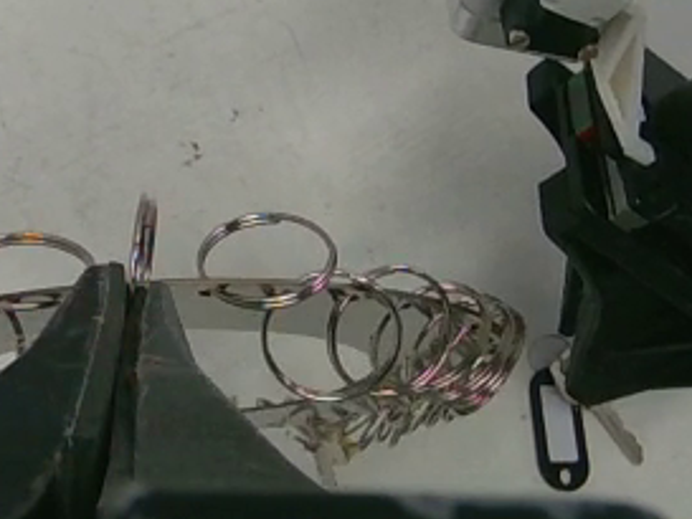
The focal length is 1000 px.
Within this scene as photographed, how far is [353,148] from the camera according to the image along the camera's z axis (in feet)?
1.404

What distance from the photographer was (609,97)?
0.302 m

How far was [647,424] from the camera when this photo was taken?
1.437 ft

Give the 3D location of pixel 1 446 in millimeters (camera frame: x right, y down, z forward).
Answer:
(-29, 16, 81)

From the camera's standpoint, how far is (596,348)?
363mm

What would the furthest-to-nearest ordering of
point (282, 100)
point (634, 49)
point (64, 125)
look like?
point (282, 100)
point (64, 125)
point (634, 49)

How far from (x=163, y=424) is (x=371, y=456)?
1.031 feet

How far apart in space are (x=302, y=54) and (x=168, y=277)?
0.118 metres

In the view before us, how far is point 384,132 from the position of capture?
1.427ft

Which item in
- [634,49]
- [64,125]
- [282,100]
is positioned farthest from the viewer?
[282,100]

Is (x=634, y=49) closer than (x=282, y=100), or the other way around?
(x=634, y=49)

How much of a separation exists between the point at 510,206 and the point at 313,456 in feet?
0.463

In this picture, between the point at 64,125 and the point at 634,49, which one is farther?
the point at 64,125

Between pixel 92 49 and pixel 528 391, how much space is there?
0.225m

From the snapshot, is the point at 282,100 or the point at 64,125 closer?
the point at 64,125

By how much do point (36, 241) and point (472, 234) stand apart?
18.2 cm

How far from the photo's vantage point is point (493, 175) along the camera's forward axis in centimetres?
44.6

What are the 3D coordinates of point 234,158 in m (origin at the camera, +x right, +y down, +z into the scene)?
(-0.046, -0.042, 0.408)

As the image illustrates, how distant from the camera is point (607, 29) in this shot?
282mm

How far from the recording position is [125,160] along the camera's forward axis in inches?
15.42

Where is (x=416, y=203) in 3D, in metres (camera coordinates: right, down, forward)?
(0.028, -0.024, 0.431)

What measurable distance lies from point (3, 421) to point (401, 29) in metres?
0.388

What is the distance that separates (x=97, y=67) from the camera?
0.399 metres
